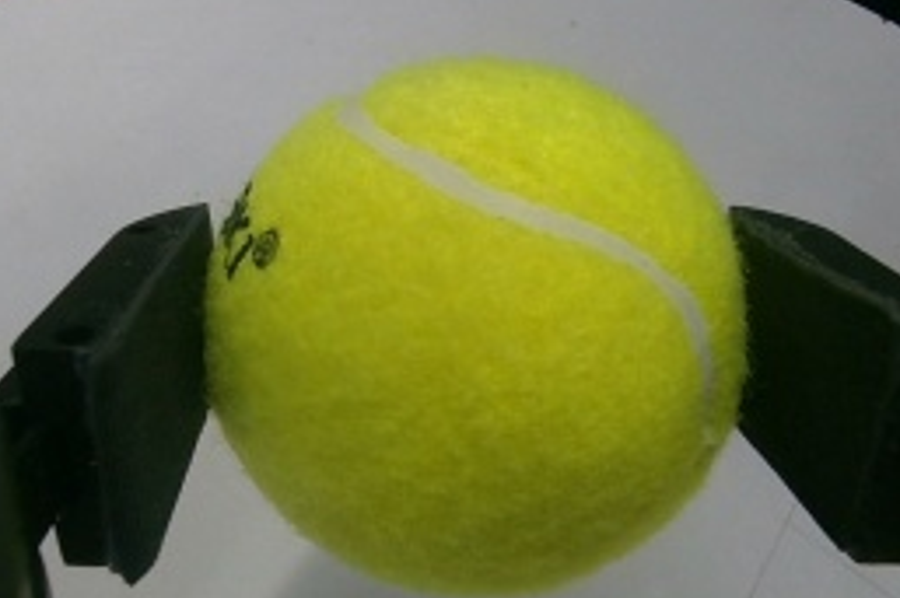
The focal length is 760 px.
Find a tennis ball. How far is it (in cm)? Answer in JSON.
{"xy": [471, 326], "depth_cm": 8.0}
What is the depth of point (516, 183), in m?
0.083
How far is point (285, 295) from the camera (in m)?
0.089
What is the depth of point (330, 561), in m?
0.179
